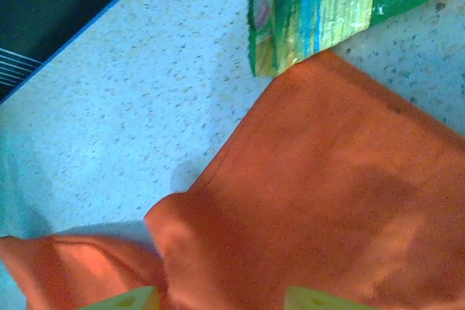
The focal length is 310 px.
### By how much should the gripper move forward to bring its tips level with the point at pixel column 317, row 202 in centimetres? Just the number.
6.0

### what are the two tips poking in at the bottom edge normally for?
They're gripper fingers, used for grasping and picking things up.

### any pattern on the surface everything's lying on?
small dark speckles

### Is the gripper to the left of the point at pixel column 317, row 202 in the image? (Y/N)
Y.

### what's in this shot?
A rumpled orange cloth lies on a pale bluish surface, with part of a shiny green packet at the top and a dark object in the upper left corner.

